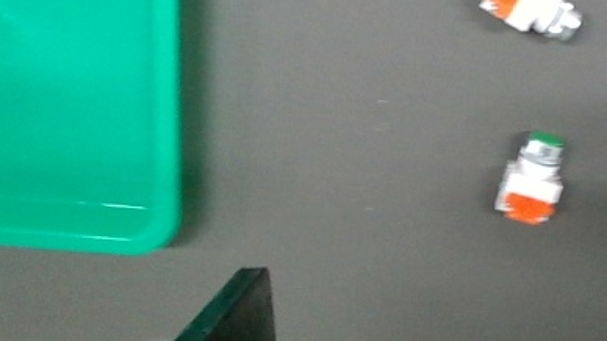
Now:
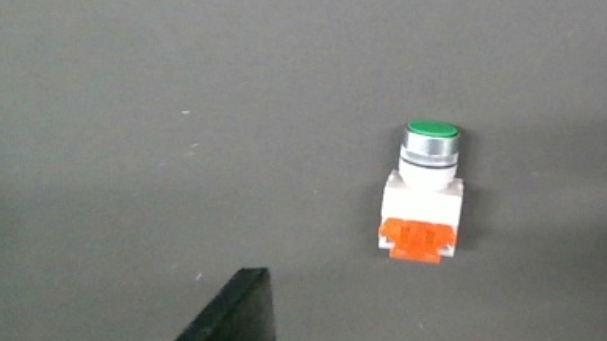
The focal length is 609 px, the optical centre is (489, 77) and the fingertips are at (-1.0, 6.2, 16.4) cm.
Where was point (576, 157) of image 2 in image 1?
out of view
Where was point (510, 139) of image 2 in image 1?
[593, 152]
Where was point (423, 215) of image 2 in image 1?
[531, 194]
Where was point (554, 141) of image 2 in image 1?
out of view
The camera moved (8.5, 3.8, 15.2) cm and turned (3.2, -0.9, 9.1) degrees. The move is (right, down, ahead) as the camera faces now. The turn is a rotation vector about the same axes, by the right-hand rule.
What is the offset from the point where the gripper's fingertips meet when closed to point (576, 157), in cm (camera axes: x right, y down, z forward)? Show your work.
In image 1: out of view, so can't triangulate
Depth by eye: about 31.0 cm
Right of the camera = (x - centre x) * depth / focal length = (576 - 489) * 31.0 / 609 = 4.4 cm
Down from the camera = (y - centre y) * depth / focal length = (157 - 77) * 31.0 / 609 = 4.1 cm
Offset = (right, down, depth) - fingertips = (4.4, 4.1, 31.0) - (-1.0, 6.2, 16.4) = (5.4, -2.1, 14.6) cm
Would the fingertips close on that exact spot? no
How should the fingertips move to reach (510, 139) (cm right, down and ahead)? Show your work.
In image 1: (593, 152)
Lens distortion: small
Corrected for the turn = (593, 152) rotated by (-3.2, 0.9, -9.1) degrees = (617, 169)
Shift in x = 617 - 510 = 107 px
Pixels from centre = 617 - 489 = 128 px
Depth = (focal length * move right - pixels from centre * move ahead) / shift = (609 * 8.5 - 128 * 15.2) / 107 = (5176.5 - 1945.6) / 107 = 3230.9 / 107 = 30.2 cm
Right of the camera = (x - centre x) * depth / focal length = (510 - 489) * 30.2 / 609 = 1.0 cm
Down from the camera = (y - centre y) * depth / focal length = (139 - 77) * 30.2 / 609 = 3.1 cm
Offset = (right, down, depth) - fingertips = (1.0, 3.1, 30.2) - (-1.0, 6.2, 16.4) = (2.0, -3.1, 13.8) cm
Would the fingertips close on that exact spot? no
